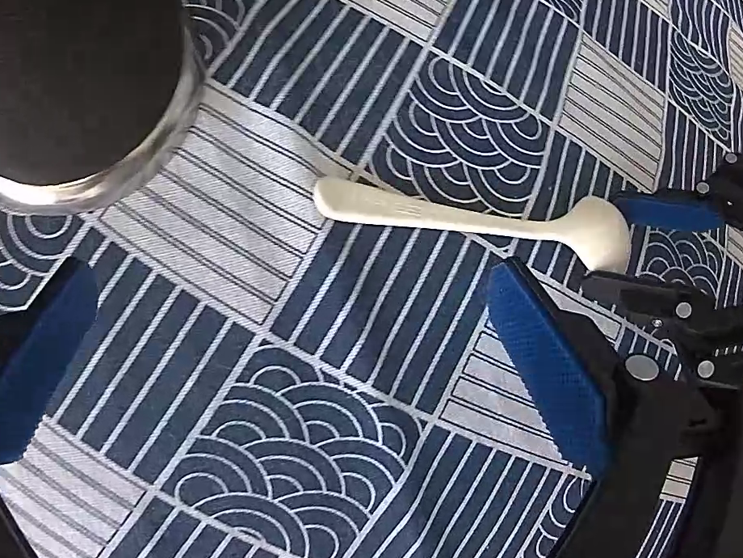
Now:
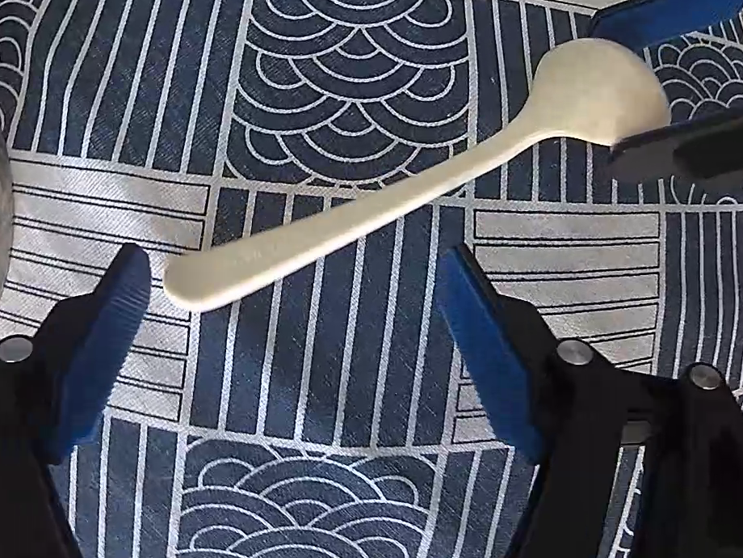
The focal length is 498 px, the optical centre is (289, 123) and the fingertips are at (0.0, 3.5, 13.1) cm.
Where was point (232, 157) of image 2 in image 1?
[374, 160]
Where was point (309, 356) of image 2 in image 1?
[377, 308]
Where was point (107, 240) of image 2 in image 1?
[265, 175]
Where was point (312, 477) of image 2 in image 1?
[337, 405]
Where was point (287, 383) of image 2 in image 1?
[355, 323]
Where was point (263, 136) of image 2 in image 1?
[399, 156]
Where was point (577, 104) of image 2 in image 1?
[585, 234]
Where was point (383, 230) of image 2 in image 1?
[457, 236]
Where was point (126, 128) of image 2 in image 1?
[309, 105]
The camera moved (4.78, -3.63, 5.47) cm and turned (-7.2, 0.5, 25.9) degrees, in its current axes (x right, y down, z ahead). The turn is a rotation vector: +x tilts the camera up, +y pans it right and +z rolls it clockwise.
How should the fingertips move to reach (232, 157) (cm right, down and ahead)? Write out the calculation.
Match in image 1: (374, 160)
Lens distortion: small
With the camera's turn undone = (374, 160) rotated by (7.2, -0.5, -25.9) degrees = (364, 59)
Shift in x = 364 - 232 = 132 px
Pixels from centre = 364 - 289 = 75 px
Depth = (focal length * move right - pixels from centre * move ahead) / shift = (498 * 4.78 - 75 * 5.47) / 132 = (2380.44 - 410.25) / 132 = 1970.19 / 132 = 14.9 cm
Right of the camera = (x - centre x) * depth / focal length = (232 - 289) * 14.9 / 498 = -1.7 cm
Down from the camera = (y - centre y) * depth / focal length = (157 - 123) * 14.9 / 498 = 1.0 cm
Offset = (right, down, depth) - fingertips = (-1.7, 1.0, 14.9) - (0.0, 3.5, 13.1) = (-1.7, -2.5, 1.8) cm
Between the fingers? no
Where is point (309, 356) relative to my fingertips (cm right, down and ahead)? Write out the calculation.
Match in image 1: (377, 308)
Lens distortion: large, but it mostly cancels out here
With the camera's turn undone = (377, 308) rotated by (7.2, -0.5, -25.9) degrees = (426, 188)
Shift in y = 188 - 356 = -168 px
Pixels from centre = 188 - 123 = 65 px
Depth = (focal length * move down - pixels from centre * move ahead) / shift = (498 * (-3.63) - 65 * 5.47) / (-168) = (-1807.74 - 355.55) / (-168) = -2163.29 / (-168) = 12.9 cm
Right of the camera: about 0.6 cm
Down from the camera: about 6.5 cm
Offset = (right, down, depth) - fingertips = (0.6, 6.5, 12.9) - (0.0, 3.5, 13.1) = (0.6, 3.0, -0.2) cm
Between the fingers? no
